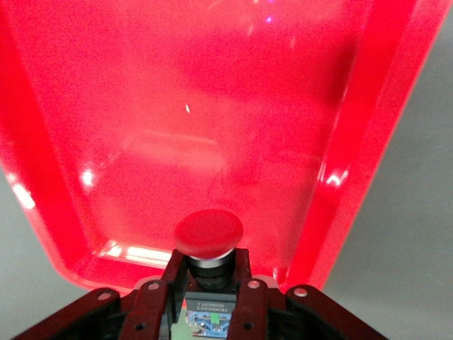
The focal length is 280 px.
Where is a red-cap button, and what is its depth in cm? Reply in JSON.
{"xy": [208, 233], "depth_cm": 14.5}
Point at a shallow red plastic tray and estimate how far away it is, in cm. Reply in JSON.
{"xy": [151, 112], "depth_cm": 19.8}
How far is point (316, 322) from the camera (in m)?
0.095
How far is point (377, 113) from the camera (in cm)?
15.1
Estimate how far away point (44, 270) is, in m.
0.353
